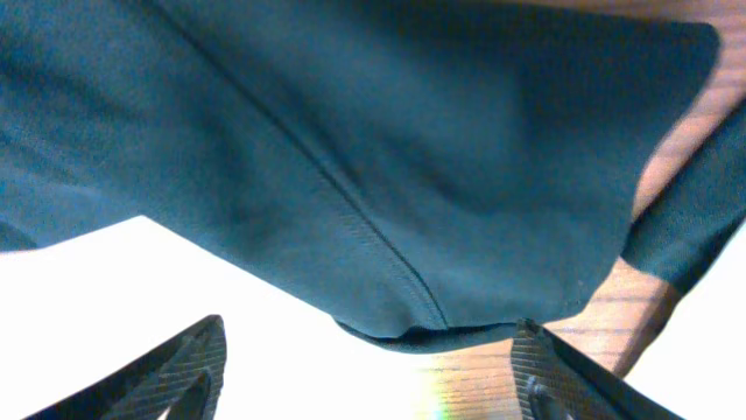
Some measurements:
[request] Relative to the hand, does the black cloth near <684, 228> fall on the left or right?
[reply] Right.
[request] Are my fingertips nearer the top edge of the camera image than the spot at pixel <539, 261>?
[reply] No.
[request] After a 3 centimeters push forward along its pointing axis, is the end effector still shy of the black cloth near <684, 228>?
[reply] Yes.
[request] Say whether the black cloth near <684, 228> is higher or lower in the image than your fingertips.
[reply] Higher.
